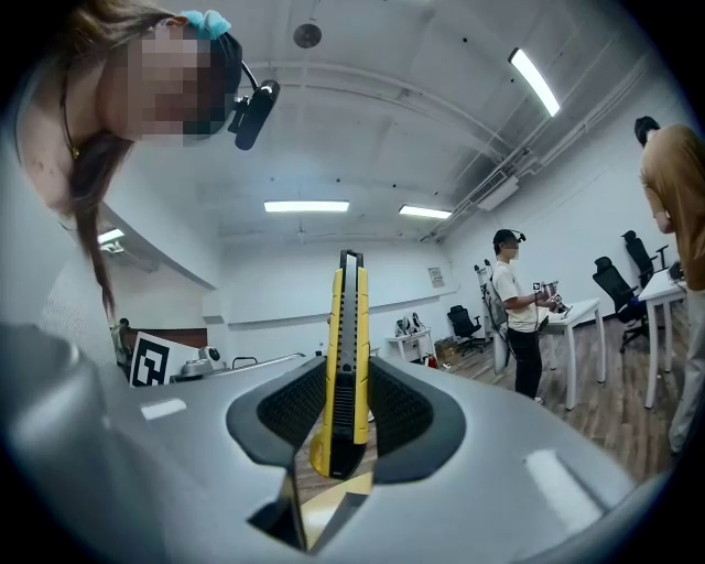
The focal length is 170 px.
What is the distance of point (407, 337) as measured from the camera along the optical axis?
2.641 m

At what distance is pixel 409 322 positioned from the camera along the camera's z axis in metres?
2.749

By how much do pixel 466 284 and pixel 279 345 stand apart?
4095 millimetres

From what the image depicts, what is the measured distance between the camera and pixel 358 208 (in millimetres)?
2924

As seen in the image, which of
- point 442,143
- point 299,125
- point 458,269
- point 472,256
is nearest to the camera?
point 299,125

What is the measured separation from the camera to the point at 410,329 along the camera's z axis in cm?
272.3

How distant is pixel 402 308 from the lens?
3.273 metres

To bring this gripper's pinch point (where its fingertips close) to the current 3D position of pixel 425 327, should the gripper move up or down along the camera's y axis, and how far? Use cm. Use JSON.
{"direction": "down", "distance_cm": 87.1}

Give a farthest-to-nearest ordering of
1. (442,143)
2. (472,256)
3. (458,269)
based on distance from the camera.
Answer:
(458,269)
(472,256)
(442,143)

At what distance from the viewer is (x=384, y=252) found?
3555mm

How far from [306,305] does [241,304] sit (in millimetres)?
1192

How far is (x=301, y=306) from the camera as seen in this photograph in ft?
9.494

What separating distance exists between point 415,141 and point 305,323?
11.047ft

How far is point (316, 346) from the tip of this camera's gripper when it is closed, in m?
3.004

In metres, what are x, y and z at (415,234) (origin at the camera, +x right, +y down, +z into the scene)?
(1.494, -0.962, 3.559)

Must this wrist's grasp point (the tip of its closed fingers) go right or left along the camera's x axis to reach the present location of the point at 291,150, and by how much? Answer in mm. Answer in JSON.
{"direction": "left", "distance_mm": 726}

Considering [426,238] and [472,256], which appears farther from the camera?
[426,238]

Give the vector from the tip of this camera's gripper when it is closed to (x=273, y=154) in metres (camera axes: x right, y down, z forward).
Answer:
(-0.953, -1.593, 1.613)

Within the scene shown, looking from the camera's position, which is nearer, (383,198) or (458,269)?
(383,198)

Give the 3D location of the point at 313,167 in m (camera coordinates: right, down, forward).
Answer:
(-0.502, -1.501, 2.037)

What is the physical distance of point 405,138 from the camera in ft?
5.859

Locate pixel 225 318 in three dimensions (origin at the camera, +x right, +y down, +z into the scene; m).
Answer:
(-2.189, 0.747, 2.484)

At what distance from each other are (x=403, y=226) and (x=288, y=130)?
2.927 m

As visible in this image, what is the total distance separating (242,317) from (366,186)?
10.114 feet

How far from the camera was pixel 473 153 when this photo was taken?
195.8 centimetres

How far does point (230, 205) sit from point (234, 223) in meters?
0.420

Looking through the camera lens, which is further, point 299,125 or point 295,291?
point 295,291
